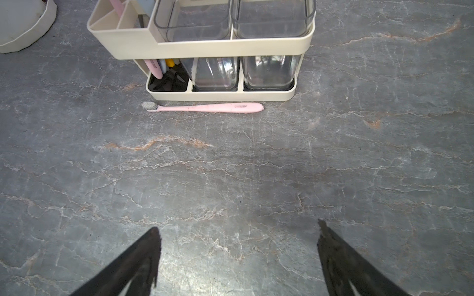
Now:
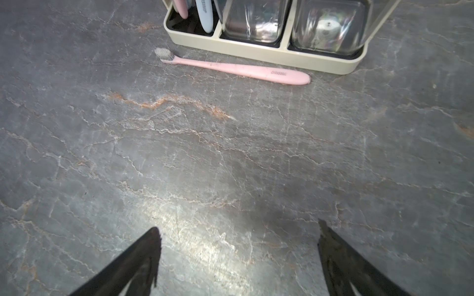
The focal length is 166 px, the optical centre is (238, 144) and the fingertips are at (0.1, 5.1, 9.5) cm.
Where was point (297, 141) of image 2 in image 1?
[262, 154]
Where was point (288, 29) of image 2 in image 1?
[241, 77]
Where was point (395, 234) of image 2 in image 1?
[343, 207]
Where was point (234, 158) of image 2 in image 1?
[217, 176]
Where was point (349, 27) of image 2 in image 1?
[282, 69]
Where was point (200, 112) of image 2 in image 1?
[184, 145]
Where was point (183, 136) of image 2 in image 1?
[173, 167]
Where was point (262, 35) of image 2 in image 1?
[223, 84]
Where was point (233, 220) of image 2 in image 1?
[223, 226]
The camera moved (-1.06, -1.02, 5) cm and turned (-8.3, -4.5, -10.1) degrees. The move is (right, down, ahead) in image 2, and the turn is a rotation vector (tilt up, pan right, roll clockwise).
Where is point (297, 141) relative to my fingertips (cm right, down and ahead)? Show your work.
Match in image 1: (262, 154)
Lens distortion: small
Corrected for the turn = (262, 154) rotated by (8.3, 4.5, 10.1) degrees = (275, 135)
Shift in x = 275 - 297 = -22 px
Pixels from centre = 275 - 238 = 37 px
Depth = (focal length * move right - pixels from centre * move ahead) / shift = (166 * (-1.06) - 37 * 5) / (-22) = (-175.96 - 185) / (-22) = -360.96 / (-22) = 16.4 cm
Right of the camera = (x - centre x) * depth / focal length = (297 - 238) * 16.4 / 166 = 5.8 cm
Down from the camera = (y - centre y) * depth / focal length = (141 - 144) * 16.4 / 166 = -0.3 cm
From the fingertips = (right, down, depth) - fingertips = (5.8, -0.3, 16.4) - (0.1, 5.1, 9.5) = (5.7, -5.4, 6.9) cm
If I closed now, would that point be between the fingertips? no
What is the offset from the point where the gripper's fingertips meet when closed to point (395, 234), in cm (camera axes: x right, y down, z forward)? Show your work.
Match in image 1: (343, 207)
Lens distortion: small
Corrected for the turn = (343, 207) rotated by (8.3, 4.5, 10.1) degrees = (345, 201)
Shift in x = 345 - 395 = -50 px
Pixels from centre = 345 - 238 = 107 px
Depth = (focal length * move right - pixels from centre * move ahead) / shift = (166 * (-1.06) - 107 * 5) / (-50) = (-175.96 - 535) / (-50) = -710.96 / (-50) = 14.2 cm
Right of the camera: about 13.5 cm
Down from the camera: about 7.3 cm
From the fingertips = (right, down, depth) - fingertips = (13.5, 7.3, 14.2) - (0.1, 5.1, 9.5) = (13.4, 2.2, 4.7) cm
If I closed now, would that point be between the fingertips? no
